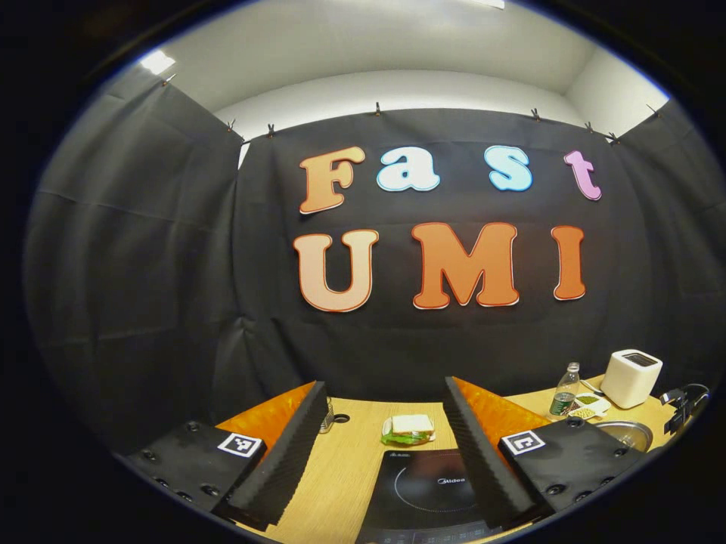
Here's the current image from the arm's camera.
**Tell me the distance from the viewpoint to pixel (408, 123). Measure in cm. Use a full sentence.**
In this image, the depth of pixel (408, 123) is roughly 78.9 cm.

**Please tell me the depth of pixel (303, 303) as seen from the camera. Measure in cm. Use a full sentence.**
The range from the camera to pixel (303, 303) is 81.8 cm.

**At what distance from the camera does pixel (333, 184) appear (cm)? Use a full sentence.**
The camera is separated from pixel (333, 184) by 83.6 cm.

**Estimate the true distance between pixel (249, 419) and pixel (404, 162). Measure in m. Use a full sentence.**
Pixel (404, 162) lies at a distance from pixel (249, 419) of about 0.887 m.

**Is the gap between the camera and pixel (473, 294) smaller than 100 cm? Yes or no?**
Yes.

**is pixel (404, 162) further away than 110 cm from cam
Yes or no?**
No.

